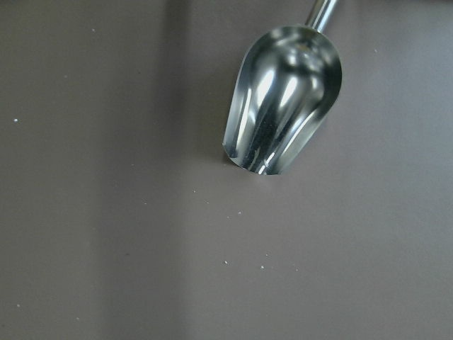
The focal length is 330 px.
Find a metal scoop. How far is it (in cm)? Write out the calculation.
Pixel: (288, 83)
Edge pixels: (263, 173), (305, 24)
Apparent size = sqrt((305 - 263)^2 + (173 - 24)^2) = 155 px
Real size: about 15.1 cm
Depth = focal length * real size / apparent size = 330 * 15.1 / 155 = 32.1 cm
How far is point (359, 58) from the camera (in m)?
0.35
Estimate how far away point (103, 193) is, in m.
0.35
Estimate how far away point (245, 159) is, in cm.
34.0
